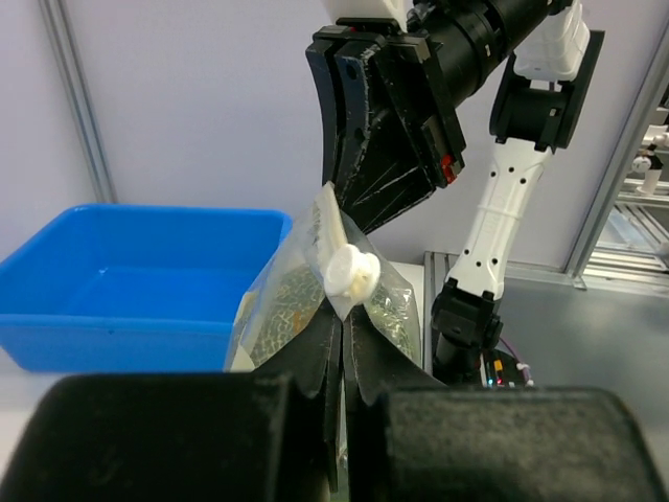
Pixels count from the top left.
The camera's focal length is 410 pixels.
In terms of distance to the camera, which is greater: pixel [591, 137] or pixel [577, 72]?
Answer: Pixel [591, 137], I'd say.
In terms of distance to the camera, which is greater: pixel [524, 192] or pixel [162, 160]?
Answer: Pixel [162, 160], I'd say.
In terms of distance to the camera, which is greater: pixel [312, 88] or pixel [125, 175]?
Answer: Pixel [125, 175], I'd say.
